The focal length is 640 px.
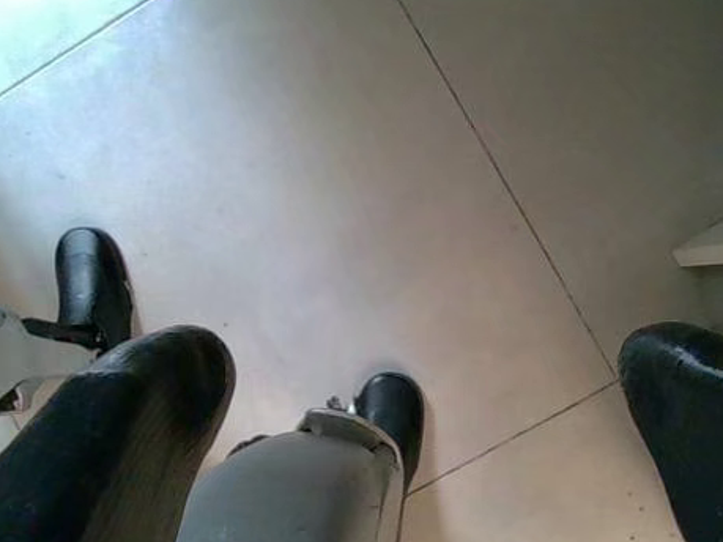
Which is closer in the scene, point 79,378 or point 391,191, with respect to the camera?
point 79,378

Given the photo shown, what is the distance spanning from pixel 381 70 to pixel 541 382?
34.3 cm

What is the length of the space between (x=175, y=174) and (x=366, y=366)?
273 millimetres

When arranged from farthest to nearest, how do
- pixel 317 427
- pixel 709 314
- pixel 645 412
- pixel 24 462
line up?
pixel 709 314, pixel 317 427, pixel 645 412, pixel 24 462

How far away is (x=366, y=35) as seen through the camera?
2.095 feet

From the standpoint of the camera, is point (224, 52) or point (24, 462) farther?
point (224, 52)

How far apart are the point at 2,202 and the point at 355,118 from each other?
37.4cm

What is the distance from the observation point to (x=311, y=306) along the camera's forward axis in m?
0.633

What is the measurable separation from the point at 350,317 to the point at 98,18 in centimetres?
40.0

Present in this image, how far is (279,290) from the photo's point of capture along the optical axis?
2.086ft

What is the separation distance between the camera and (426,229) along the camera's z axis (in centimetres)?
62.3

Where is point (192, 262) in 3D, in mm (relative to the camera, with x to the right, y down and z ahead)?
(-168, -8, 644)

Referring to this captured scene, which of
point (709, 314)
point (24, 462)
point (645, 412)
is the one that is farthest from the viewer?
point (709, 314)

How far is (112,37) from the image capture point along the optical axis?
2.191ft

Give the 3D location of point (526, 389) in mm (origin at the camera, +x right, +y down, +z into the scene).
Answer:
(160, 116, 612)

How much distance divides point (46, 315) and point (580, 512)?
22.42 inches

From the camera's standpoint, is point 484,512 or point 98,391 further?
point 484,512

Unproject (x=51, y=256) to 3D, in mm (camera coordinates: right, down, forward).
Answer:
(-314, -15, 658)

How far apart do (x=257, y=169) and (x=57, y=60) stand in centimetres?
23.9

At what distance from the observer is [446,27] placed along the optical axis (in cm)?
63.0

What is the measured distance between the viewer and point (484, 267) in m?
0.624

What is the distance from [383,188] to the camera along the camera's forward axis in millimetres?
632

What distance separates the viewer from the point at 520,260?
2.062 ft
